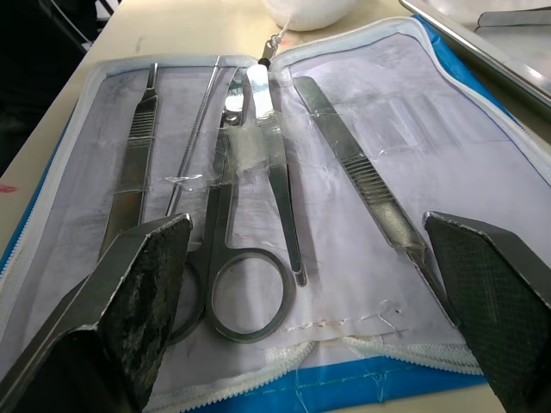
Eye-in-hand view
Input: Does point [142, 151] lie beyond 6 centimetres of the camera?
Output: Yep
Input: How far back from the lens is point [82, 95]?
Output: ~15 centimetres
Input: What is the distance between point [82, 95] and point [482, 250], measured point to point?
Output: ~17 centimetres
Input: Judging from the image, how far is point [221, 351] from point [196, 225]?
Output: ~4 centimetres
